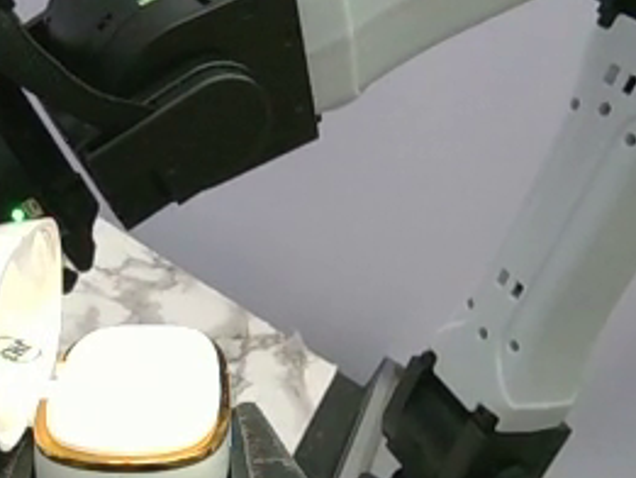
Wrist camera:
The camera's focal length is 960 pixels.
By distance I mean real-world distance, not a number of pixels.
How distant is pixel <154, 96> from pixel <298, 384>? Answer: Around 19.9 inches, point to point.
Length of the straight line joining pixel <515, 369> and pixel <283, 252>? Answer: ~15.9 inches
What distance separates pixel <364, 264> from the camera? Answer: Roughly 32.9 inches from the viewpoint.
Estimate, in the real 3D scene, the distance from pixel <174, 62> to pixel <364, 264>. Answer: I'd say 22.8 inches.
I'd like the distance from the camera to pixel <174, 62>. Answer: The depth is 10.5 inches.
